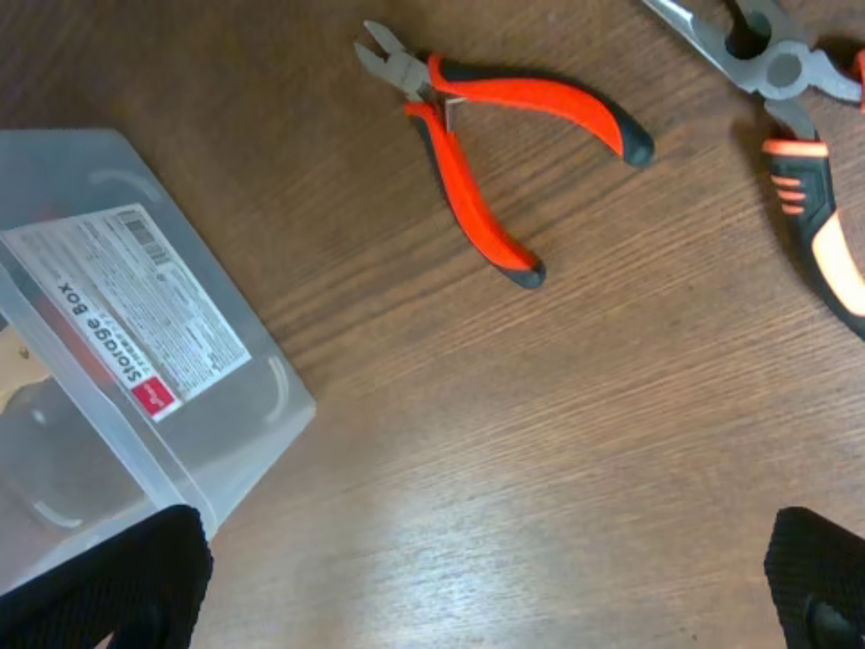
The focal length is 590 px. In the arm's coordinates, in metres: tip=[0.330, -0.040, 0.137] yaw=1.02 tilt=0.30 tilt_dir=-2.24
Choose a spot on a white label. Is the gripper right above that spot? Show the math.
White label: pixel (100, 258)
Going straight down, the gripper lands at: (602, 271)
Error right in the image ~ -0.184 m
Error up in the image ~ 0.005 m
Image right, in the arm's axes = (cos(yaw), sin(yaw)) = (cos(1.02), sin(1.02)) = (0.523, 0.852)
Image up, in the arm's axes = (-sin(yaw), cos(yaw)) = (-0.852, 0.523)
Move = error right * image right + error up * image up = -0.184 * (0.523, 0.852) + 0.005 * (-0.852, 0.523) = (-0.100, -0.154) m
Goal = tip + move = (0.330, -0.040) + (-0.100, -0.154) = (0.230, -0.194) m
Distance to move = sqrt((-0.100)**2 + (-0.154)**2) = 0.184 m
Lined up (within 0.02 m)? 0.184 >= 0.02, so no
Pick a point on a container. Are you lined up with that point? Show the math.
Container: pixel (132, 397)
Going straight down, the gripper lands at: (602, 271)
Error right in the image ~ -0.153 m
Error up in the image ~ -0.036 m
Image right, in the arm's axes = (cos(yaw), sin(yaw)) = (cos(1.02), sin(1.02)) = (0.523, 0.852)
Image up, in the arm's axes = (-sin(yaw), cos(yaw)) = (-0.852, 0.523)
Move = error right * image right + error up * image up = -0.153 * (0.523, 0.852) + (-0.036) * (-0.852, 0.523) = (-0.049, -0.149) m
Goal = tip + move = (0.330, -0.040) + (-0.049, -0.149) = (0.281, -0.189) m
Distance to move = sqrt((-0.049)**2 + (-0.149)**2) = 0.157 m
Lined up (within 0.02 m)? 0.157 >= 0.02, so no
